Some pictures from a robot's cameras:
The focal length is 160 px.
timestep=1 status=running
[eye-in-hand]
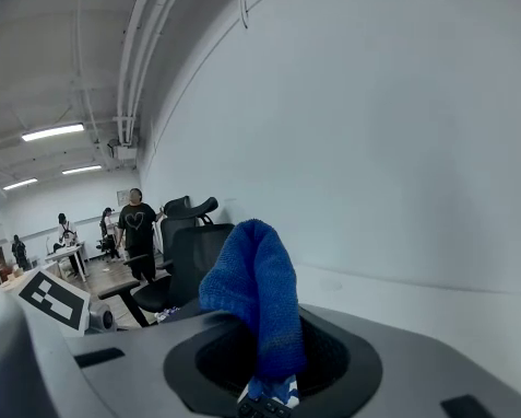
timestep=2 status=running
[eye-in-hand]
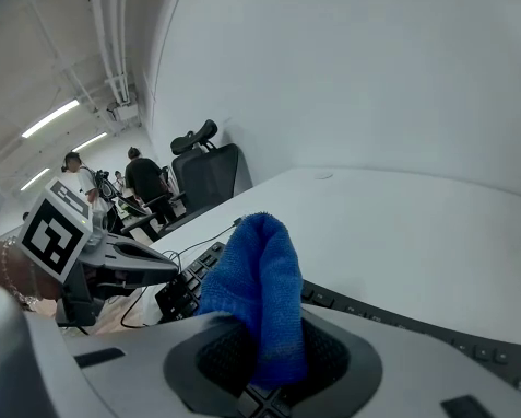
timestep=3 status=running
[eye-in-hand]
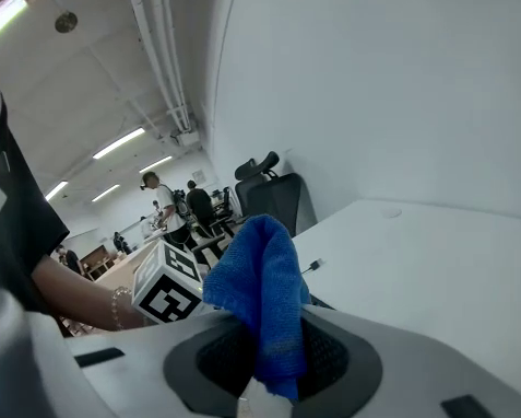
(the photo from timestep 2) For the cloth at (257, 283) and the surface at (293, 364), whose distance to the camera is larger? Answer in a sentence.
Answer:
The cloth at (257, 283) is more distant.
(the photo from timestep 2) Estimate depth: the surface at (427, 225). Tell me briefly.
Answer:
Somewhere near 167mm.
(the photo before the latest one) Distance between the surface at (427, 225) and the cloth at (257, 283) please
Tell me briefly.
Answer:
Close to 252mm.
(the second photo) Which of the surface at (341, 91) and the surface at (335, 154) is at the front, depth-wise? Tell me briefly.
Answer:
Closer: the surface at (341, 91)
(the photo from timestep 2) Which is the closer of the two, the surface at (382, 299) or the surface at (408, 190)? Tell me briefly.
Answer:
the surface at (382, 299)
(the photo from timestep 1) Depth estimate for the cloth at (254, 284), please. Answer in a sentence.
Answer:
The depth is 89mm.
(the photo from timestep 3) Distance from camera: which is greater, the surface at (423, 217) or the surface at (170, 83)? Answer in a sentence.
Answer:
That's the surface at (170, 83).
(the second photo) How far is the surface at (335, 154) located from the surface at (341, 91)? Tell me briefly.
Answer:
Somewhere around 192mm.
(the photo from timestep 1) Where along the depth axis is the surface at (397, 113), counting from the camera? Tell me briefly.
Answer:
Estimated at 313mm.
